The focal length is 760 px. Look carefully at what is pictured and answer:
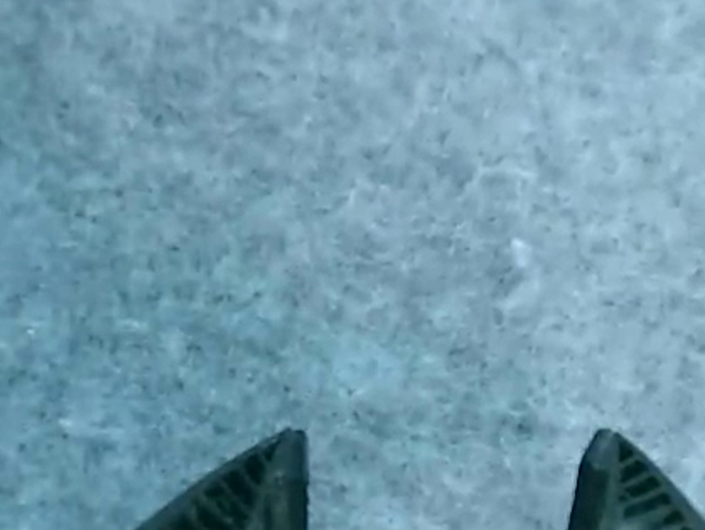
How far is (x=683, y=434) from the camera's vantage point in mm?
134

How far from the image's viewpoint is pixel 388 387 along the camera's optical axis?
13.0cm

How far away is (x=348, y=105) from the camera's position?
13.4 centimetres

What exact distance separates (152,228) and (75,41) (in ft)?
0.112

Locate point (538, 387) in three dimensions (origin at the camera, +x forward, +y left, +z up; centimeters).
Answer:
(13.3, -3.3, -2.2)

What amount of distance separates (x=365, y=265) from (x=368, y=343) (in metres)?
0.013

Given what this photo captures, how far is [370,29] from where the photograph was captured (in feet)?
0.447

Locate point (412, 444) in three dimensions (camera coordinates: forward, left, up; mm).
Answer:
(130, -10, -31)

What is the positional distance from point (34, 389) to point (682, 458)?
113 millimetres

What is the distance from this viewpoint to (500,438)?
0.131 meters

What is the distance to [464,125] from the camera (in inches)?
5.32

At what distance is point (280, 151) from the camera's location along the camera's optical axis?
0.132m

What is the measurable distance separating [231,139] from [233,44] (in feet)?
0.054

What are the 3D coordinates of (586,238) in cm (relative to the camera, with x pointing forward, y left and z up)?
(13.5, -4.2, 0.5)

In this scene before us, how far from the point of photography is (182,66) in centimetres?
13.3

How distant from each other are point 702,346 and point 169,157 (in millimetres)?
100

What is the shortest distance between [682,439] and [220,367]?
83 mm

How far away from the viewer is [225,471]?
106 mm
